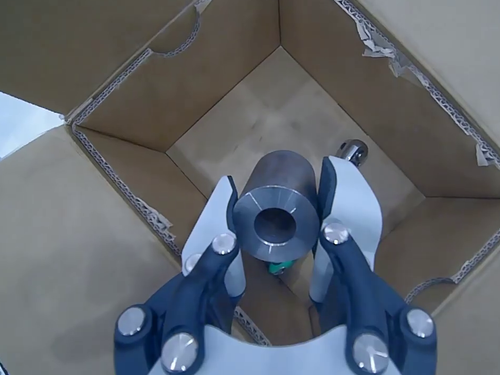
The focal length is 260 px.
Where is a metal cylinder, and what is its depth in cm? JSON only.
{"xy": [277, 226], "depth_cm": 11.7}
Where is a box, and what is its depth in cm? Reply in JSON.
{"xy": [432, 19], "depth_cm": 18.0}
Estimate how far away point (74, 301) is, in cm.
16.6
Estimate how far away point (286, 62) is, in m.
0.35
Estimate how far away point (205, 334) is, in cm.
6.7
